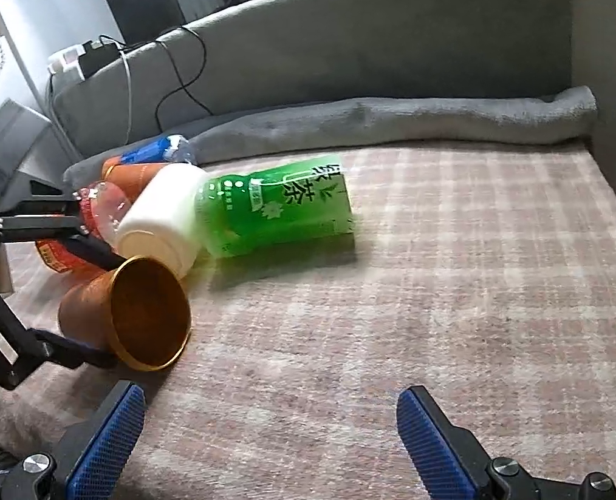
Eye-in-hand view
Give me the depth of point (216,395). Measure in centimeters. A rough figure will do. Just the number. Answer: 20
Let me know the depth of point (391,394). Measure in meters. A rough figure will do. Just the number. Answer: 0.18
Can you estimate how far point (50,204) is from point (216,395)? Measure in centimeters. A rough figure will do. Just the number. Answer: 17
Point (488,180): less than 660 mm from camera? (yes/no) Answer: Yes.
